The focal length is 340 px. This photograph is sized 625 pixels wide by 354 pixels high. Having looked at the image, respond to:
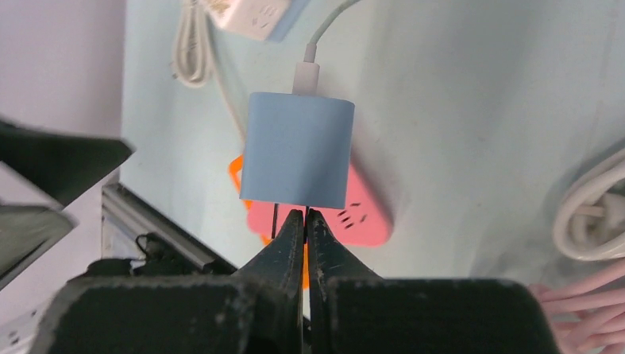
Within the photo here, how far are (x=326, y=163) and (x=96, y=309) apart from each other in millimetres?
100

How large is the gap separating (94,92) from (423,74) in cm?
63.9

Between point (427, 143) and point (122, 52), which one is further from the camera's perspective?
point (122, 52)

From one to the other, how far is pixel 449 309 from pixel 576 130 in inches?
10.06

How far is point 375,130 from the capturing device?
0.316m

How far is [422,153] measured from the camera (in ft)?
0.955

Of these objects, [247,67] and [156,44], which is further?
[156,44]

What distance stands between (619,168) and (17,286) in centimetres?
91.8

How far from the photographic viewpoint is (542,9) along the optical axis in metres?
0.230

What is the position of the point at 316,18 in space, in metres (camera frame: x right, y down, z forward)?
(0.004, -0.159, 0.342)

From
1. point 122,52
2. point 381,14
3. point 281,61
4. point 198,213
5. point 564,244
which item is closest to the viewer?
point 564,244

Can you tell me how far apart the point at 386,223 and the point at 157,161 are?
429mm

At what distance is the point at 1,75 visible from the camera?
0.541 metres

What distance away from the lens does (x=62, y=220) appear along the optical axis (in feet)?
0.523

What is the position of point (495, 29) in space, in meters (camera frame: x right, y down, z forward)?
(0.133, -0.108, 0.248)

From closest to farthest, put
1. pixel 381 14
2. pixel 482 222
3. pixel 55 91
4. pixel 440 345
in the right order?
pixel 440 345 → pixel 482 222 → pixel 381 14 → pixel 55 91

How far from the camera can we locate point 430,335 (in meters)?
0.031

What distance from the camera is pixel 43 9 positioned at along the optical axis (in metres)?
0.555

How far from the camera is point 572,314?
0.696 ft

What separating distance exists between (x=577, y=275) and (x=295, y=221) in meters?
0.224

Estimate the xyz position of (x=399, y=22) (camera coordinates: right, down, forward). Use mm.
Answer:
(74, -131, 291)

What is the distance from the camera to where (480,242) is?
0.271 metres

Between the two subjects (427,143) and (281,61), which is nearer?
(427,143)
